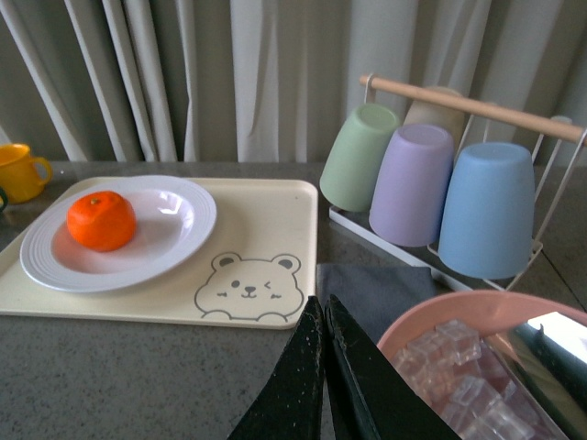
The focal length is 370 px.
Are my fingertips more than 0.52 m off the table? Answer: no
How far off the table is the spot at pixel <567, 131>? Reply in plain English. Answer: Relative to the table, the height of the spot at pixel <567, 131> is 0.169 m.
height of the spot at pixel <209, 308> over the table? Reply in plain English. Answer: Relative to the table, the height of the spot at pixel <209, 308> is 0.000 m.
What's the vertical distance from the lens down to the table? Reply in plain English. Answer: The camera is 0.288 m above the table.
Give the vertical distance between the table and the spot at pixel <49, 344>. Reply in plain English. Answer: The spot at pixel <49, 344> is 0.000 m above the table.
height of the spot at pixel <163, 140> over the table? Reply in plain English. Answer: Relative to the table, the height of the spot at pixel <163, 140> is 0.040 m.
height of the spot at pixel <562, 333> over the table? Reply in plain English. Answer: Measured up from the table, the spot at pixel <562, 333> is at 0.084 m.
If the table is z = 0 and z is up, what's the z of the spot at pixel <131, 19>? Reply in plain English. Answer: Measured up from the table, the spot at pixel <131, 19> is at 0.227 m.
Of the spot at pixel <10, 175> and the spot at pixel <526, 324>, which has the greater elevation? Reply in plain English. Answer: The one that's higher is the spot at pixel <526, 324>.
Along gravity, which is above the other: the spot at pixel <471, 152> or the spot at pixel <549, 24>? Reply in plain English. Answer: The one that's higher is the spot at pixel <549, 24>.
